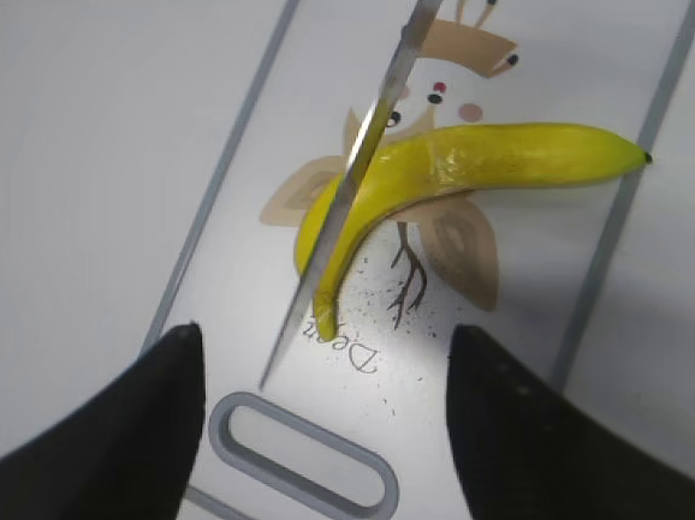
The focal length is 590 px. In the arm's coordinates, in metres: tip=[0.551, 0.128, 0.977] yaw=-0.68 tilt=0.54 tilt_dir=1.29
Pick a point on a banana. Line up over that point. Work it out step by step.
Banana: pixel (445, 160)
Spot straight below the gripper: (404, 325)
Error right in the image ≈ 0.023 m
Error up in the image ≈ 0.084 m
Image right, in the arm's axes = (cos(yaw), sin(yaw)) = (cos(-0.68), sin(-0.68)) = (0.778, -0.629)
Image up, in the arm's axes = (-sin(yaw), cos(yaw)) = (0.629, 0.778)
Move = error right × image right + error up × image up = 0.023 × (0.778, -0.629) + 0.084 × (0.629, 0.778) = (0.071, 0.051) m
Target = tip + move = (0.551, 0.128) + (0.071, 0.051) = (0.622, 0.179) m
Distance to move = √(0.071² + 0.051²) = 0.087 m
Already lined up (within 0.02 m)? 0.087 ≥ 0.02, so no
